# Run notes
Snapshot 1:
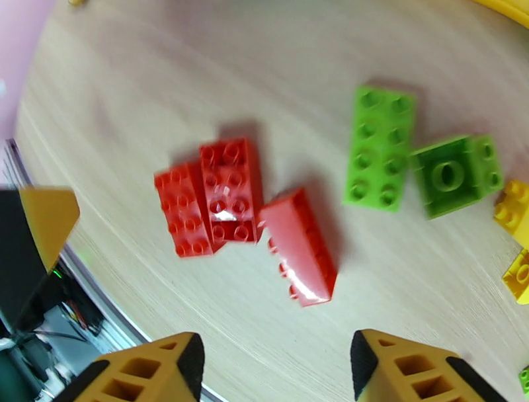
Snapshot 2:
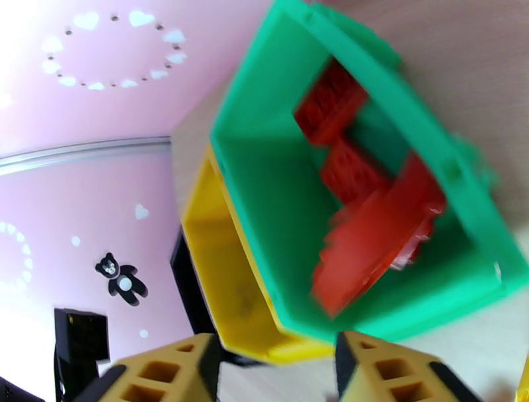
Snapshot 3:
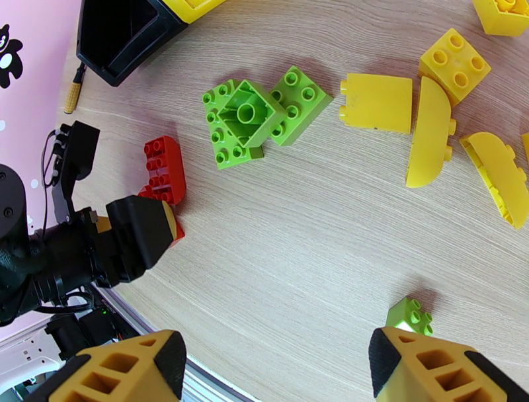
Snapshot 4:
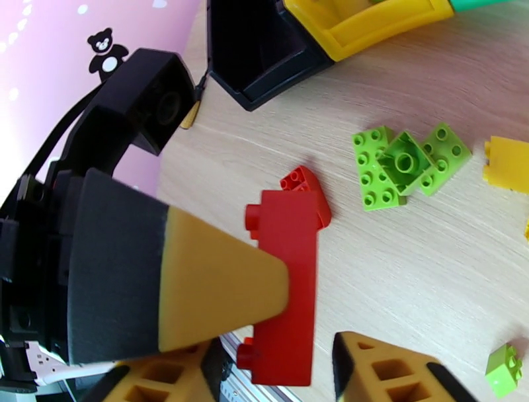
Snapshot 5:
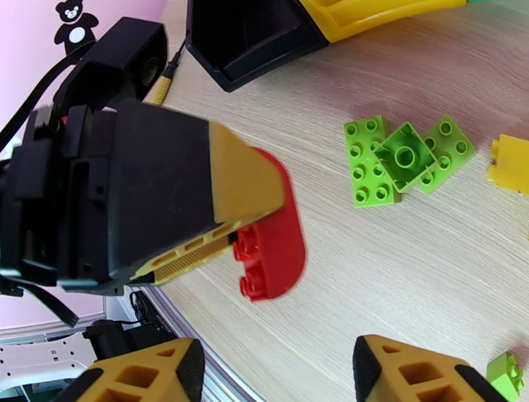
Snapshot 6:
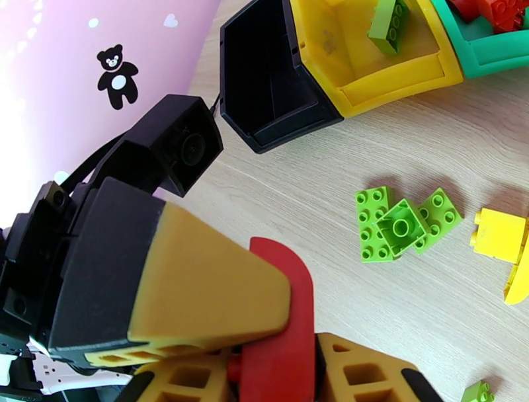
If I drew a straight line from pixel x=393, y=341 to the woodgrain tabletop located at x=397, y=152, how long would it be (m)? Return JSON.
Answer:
{"estimate_m": 0.176}
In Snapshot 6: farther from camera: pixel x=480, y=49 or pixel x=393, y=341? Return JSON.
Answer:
{"estimate": "pixel x=393, y=341"}
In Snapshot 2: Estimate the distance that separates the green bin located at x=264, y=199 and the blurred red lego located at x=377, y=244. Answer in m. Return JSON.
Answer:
{"estimate_m": 0.084}
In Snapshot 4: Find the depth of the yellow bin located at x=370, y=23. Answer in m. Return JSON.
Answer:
{"estimate_m": 0.169}
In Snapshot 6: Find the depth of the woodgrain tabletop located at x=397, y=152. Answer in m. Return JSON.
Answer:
{"estimate_m": 0.230}
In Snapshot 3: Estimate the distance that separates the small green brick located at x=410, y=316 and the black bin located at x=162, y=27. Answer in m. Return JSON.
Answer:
{"estimate_m": 0.297}
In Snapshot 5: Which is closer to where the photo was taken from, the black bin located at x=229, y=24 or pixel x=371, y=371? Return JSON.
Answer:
{"estimate": "pixel x=371, y=371"}
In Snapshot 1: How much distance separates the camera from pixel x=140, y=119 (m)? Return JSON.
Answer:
{"estimate_m": 0.194}
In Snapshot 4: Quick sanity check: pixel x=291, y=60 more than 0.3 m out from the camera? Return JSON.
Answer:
{"estimate": false}
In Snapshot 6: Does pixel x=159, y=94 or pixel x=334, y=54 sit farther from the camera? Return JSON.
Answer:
{"estimate": "pixel x=159, y=94"}
